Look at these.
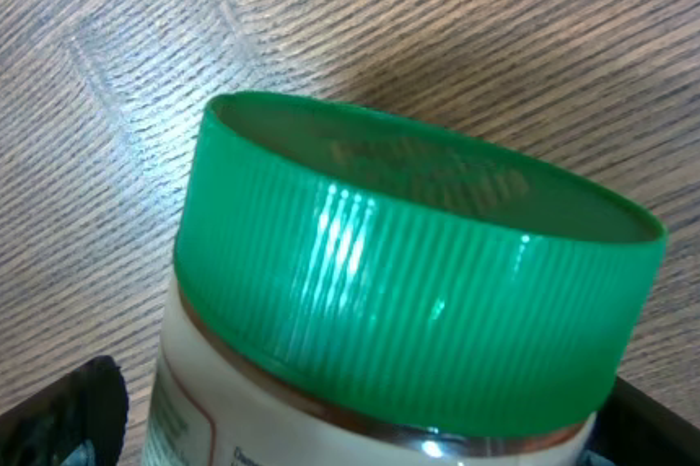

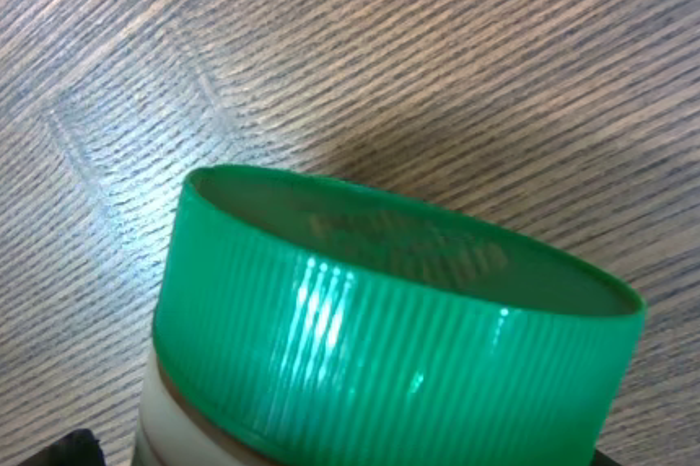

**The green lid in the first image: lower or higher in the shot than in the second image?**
Higher.

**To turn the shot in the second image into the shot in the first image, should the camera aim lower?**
Yes.

